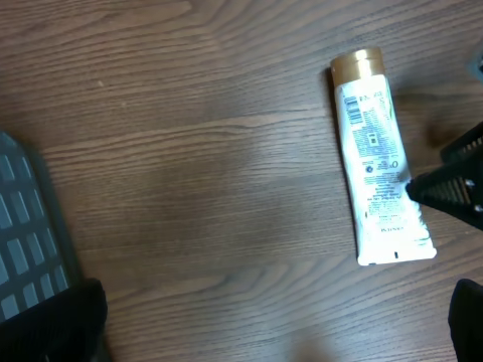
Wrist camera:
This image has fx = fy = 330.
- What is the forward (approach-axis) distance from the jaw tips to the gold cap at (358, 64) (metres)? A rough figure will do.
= 0.24
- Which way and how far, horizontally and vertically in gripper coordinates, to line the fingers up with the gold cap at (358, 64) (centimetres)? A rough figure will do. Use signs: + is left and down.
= [-8, -4]
